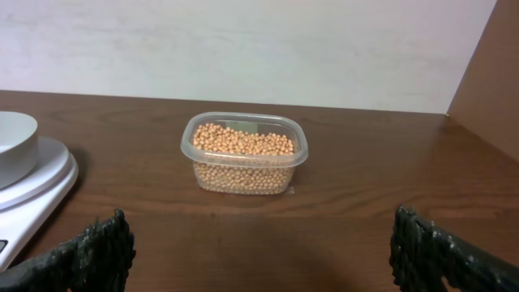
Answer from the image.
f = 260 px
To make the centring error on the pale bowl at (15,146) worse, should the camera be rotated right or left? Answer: right
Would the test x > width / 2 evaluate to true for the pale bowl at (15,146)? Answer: no
